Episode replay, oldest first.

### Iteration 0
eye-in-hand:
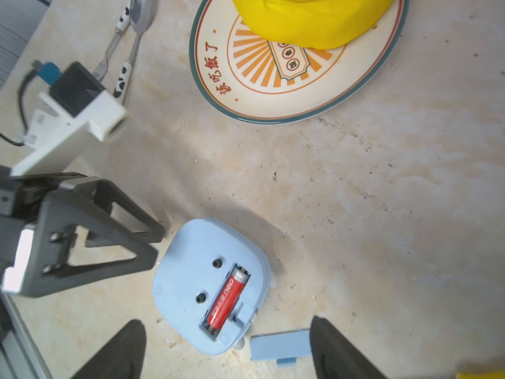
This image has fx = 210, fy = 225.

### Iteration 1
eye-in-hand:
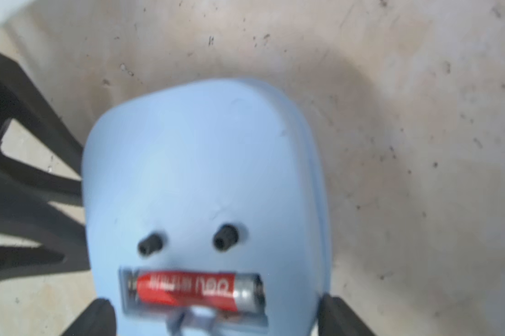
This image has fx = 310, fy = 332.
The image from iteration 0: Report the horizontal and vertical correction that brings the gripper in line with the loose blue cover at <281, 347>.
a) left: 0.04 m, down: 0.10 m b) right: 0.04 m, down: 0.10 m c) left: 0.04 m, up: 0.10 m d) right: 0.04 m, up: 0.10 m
b
